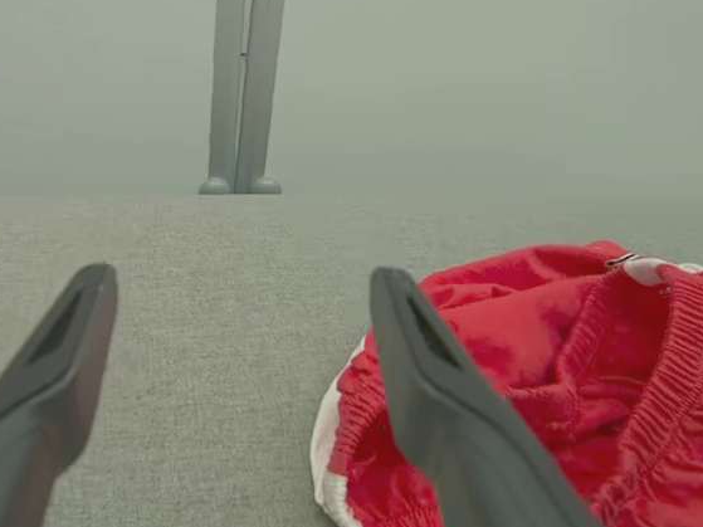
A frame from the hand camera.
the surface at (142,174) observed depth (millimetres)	729
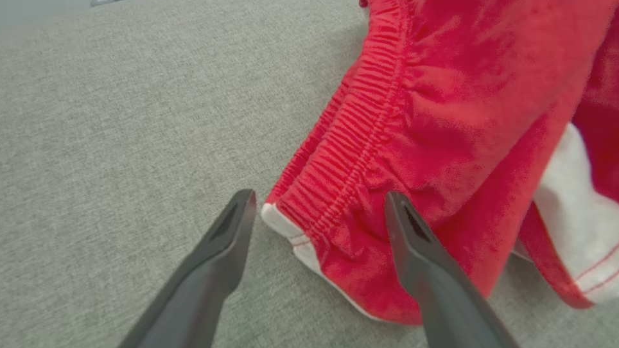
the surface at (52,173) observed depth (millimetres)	141
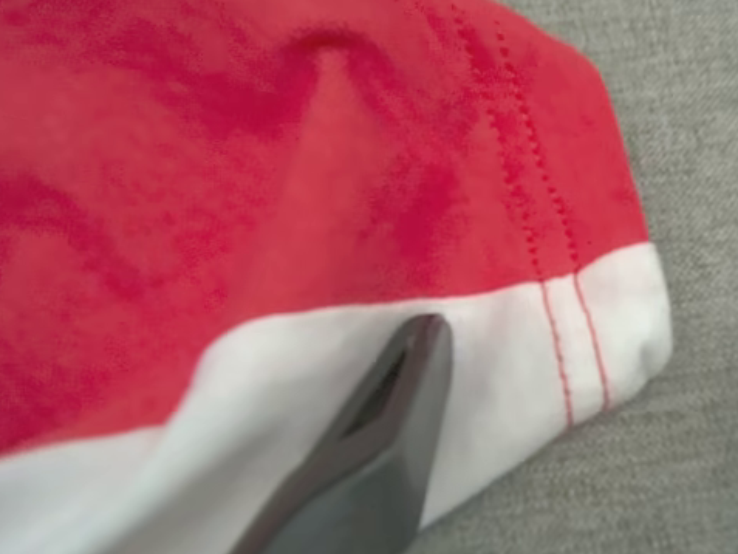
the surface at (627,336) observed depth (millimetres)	99
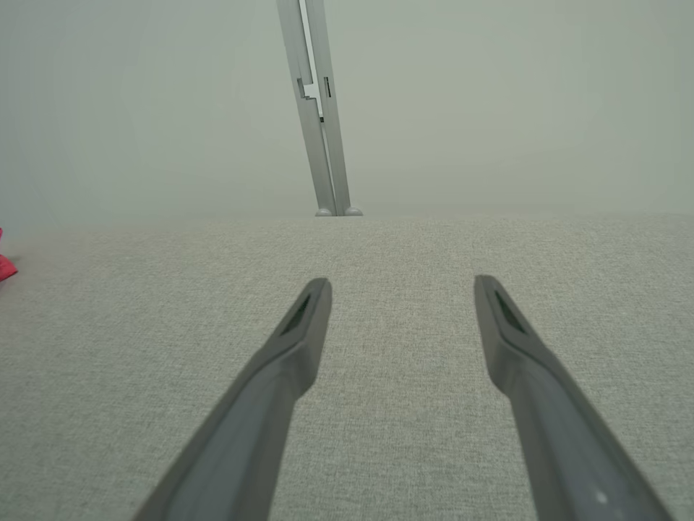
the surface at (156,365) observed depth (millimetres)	270
